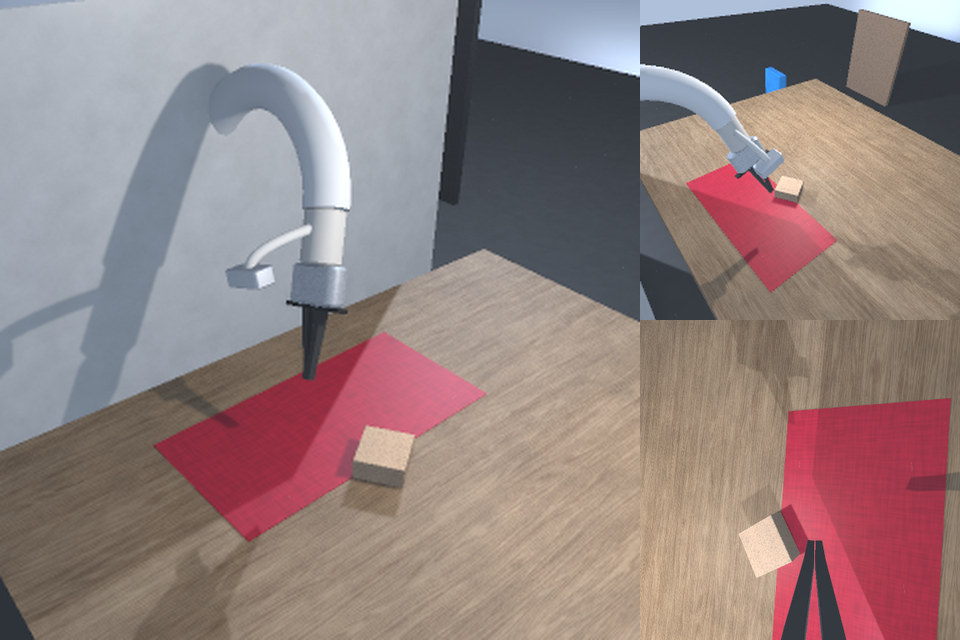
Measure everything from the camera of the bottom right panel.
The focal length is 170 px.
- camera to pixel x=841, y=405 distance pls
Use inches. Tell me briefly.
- 10.2 in, roughly.
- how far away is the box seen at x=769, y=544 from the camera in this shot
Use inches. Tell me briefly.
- Around 10.2 in.
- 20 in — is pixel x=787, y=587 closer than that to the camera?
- Yes
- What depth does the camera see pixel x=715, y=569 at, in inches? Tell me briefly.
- That's 13.6 in.
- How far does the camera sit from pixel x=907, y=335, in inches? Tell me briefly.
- About 8.9 in.
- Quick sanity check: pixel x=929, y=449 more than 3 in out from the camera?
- Yes
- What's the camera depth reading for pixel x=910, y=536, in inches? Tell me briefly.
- The camera is 8.4 in from pixel x=910, y=536.
